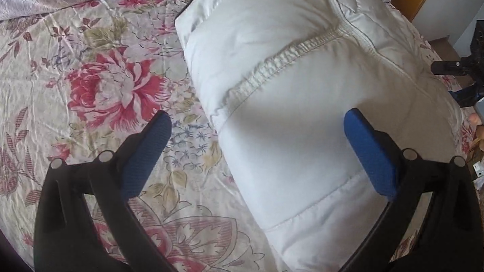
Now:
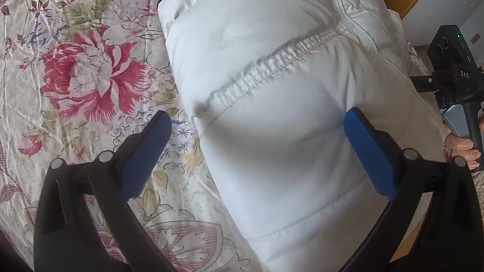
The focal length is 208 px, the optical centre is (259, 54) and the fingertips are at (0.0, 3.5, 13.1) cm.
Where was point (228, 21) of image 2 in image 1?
[238, 30]
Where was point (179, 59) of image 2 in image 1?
[196, 67]
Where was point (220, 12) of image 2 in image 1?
[230, 22]
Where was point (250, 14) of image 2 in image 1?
[256, 22]
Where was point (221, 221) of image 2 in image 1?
[236, 215]
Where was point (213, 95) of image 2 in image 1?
[228, 93]
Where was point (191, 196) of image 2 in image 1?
[209, 193]
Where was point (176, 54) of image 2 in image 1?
[194, 63]
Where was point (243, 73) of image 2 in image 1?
[253, 72]
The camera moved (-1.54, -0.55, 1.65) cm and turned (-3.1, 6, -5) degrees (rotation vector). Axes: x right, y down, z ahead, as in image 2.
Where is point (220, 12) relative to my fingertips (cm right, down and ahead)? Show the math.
Same point in image 1: (230, 22)
Lens distortion: small
With the camera's turn undone = (230, 22) rotated by (3.1, -6, 5) degrees = (211, 6)
Shift in x = 211 - 220 = -9 px, too small to triangulate
Estimated depth: about 14.1 cm
Right of the camera = (x - centre x) * depth / focal length = (220 - 259) * 14.1 / 208 = -2.6 cm
Down from the camera = (y - centre y) * depth / focal length = (12 - 54) * 14.1 / 208 = -2.8 cm
From the fingertips = (right, down, depth) - fingertips = (-2.6, -2.8, 14.1) - (0.0, 3.5, 13.1) = (-2.6, -6.3, 1.0) cm
Between the fingers? no
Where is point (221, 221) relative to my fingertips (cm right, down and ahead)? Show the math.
Same point in image 1: (236, 215)
Lens distortion: too large to triangulate
Estimated depth: about 12.4 cm
Right of the camera: about -3.0 cm
Down from the camera: about 13.3 cm
From the fingertips = (right, down, depth) - fingertips = (-3.0, 13.3, 12.4) - (0.0, 3.5, 13.1) = (-3.0, 9.8, -0.7) cm
Between the fingers? no
